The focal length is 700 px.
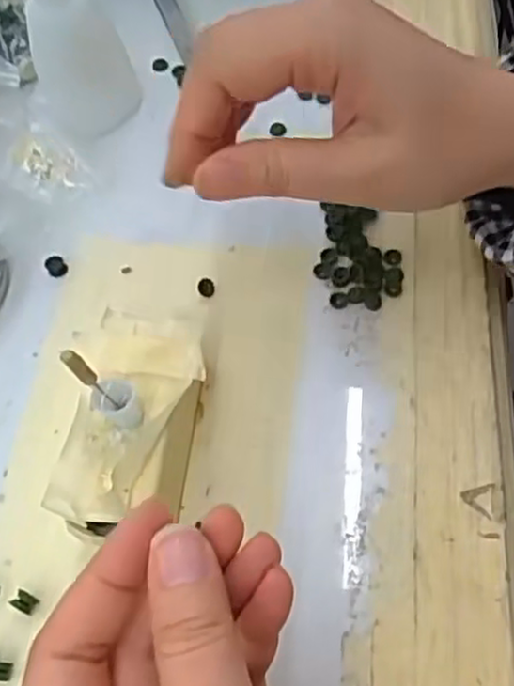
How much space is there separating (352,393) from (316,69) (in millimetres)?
122

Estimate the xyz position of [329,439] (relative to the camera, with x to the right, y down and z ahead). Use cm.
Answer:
(3.0, 3.9, 27.6)

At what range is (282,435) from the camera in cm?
28.0

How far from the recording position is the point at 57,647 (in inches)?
6.96

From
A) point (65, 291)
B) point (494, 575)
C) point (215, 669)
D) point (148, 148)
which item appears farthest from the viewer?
point (148, 148)

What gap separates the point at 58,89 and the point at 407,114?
0.660 feet

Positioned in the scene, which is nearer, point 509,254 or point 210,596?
point 210,596

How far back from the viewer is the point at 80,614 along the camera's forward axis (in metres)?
0.18

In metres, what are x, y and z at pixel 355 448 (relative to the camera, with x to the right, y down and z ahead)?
(0.040, 0.043, 0.272)

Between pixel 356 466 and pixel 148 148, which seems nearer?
pixel 356 466

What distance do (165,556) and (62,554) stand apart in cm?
10.7

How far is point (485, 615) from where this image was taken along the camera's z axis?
0.762 ft

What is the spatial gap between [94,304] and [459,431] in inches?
6.66

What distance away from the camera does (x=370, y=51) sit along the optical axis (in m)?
0.22

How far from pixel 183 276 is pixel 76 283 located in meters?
0.05

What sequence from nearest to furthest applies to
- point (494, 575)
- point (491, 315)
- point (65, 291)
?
point (494, 575), point (491, 315), point (65, 291)

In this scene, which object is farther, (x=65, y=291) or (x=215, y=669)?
(x=65, y=291)

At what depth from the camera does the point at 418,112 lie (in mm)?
229

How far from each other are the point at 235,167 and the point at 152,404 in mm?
88

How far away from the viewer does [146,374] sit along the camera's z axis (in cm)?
26.4

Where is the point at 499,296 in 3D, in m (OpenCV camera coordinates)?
(0.109, -0.020, 0.301)

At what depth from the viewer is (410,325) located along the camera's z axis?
0.976 ft

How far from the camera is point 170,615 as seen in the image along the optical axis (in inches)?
6.69
